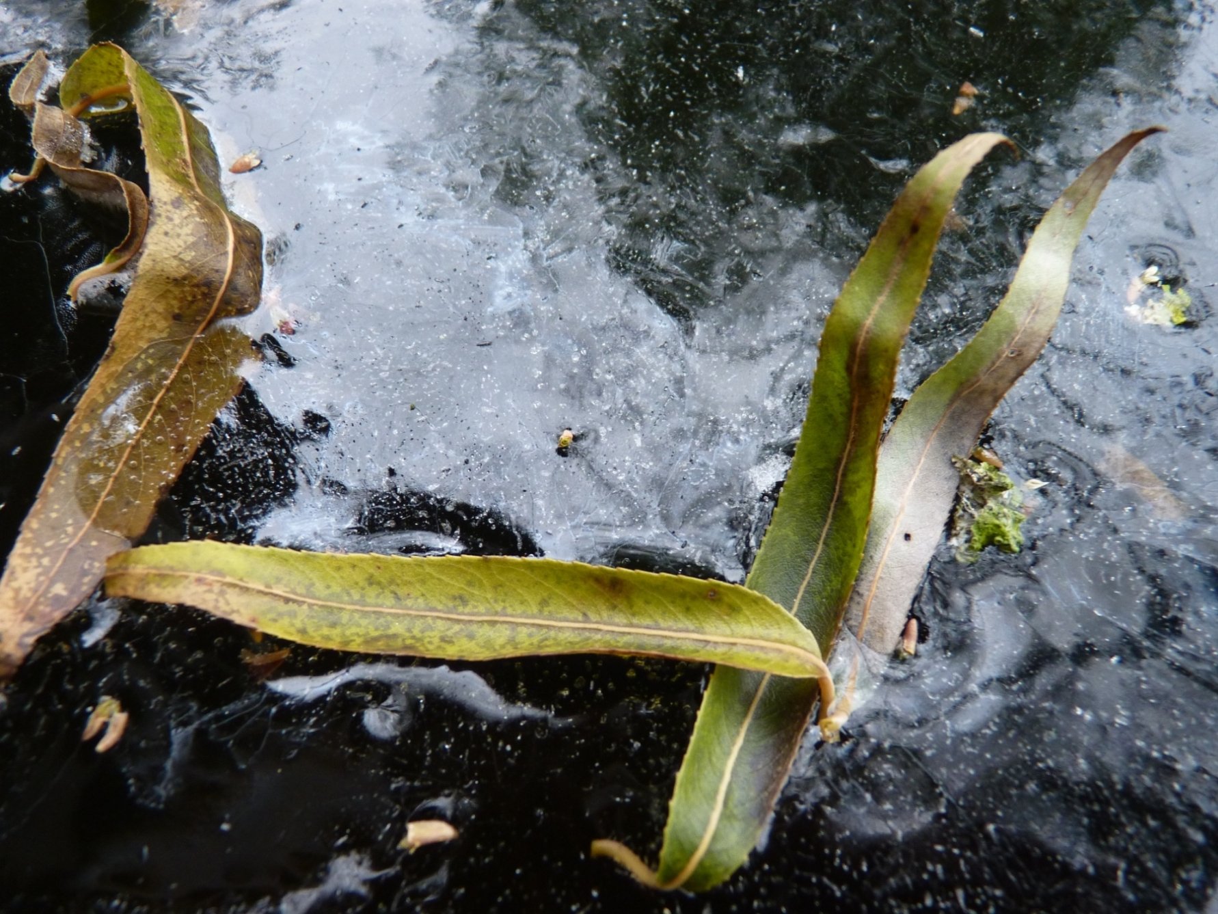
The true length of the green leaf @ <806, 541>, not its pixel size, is 85 millimetres.
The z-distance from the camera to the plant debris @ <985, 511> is 112 millimetres.
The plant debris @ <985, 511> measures 8 millimetres across.
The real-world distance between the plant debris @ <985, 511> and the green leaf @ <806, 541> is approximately 23 millimetres.
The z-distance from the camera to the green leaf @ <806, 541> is 106 millimetres.
